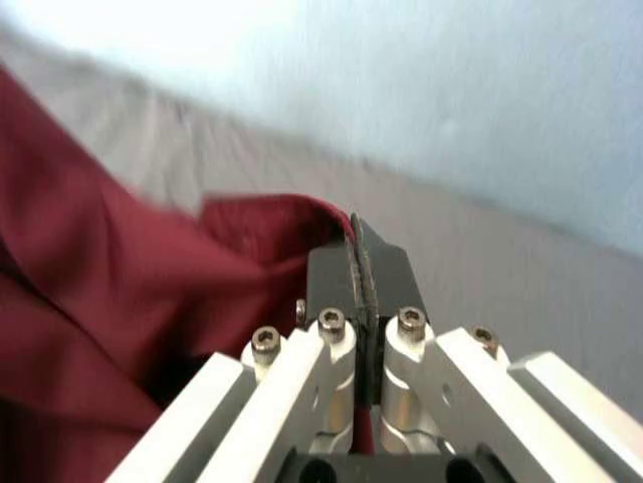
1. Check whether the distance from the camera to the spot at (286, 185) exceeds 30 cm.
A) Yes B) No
A)
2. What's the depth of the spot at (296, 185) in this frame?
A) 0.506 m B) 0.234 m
A)
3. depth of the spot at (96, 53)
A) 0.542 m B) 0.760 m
B)
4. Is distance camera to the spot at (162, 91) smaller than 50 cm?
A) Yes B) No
B)
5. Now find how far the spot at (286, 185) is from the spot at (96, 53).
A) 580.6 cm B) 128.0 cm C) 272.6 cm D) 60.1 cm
D)
